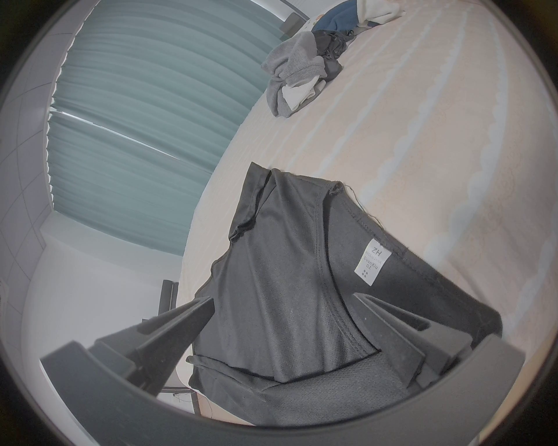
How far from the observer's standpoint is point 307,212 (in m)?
0.171

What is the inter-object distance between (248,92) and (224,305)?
5.575 feet

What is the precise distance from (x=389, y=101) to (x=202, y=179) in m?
1.872

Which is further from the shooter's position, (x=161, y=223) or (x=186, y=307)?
(x=161, y=223)

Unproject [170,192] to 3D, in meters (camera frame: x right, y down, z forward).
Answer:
(-1.353, -0.384, 1.616)

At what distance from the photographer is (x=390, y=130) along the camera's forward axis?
0.121 meters

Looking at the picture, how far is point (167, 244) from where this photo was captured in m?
2.150

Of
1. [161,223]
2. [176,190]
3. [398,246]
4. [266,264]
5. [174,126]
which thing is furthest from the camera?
[161,223]

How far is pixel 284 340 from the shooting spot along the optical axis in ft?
0.445

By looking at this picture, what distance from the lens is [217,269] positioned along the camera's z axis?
33.3 cm

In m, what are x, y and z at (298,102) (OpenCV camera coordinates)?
(0.045, -0.264, 0.275)

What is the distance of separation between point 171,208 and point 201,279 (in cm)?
179.1

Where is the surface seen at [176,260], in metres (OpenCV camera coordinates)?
(-1.775, 0.657, 2.271)

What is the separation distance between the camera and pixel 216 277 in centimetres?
32.6

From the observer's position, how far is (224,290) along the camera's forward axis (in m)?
0.285

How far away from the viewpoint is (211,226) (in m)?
0.564

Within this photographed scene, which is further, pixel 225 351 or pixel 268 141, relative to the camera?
pixel 268 141

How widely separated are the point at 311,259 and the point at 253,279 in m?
0.106

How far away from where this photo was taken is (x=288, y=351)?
126mm

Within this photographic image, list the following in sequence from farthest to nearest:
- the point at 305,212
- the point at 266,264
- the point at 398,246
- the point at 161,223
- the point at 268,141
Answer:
the point at 161,223 > the point at 268,141 > the point at 266,264 > the point at 305,212 > the point at 398,246

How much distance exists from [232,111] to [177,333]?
1.718m

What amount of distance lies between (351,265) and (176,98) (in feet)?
5.997

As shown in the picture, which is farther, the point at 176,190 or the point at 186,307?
the point at 176,190
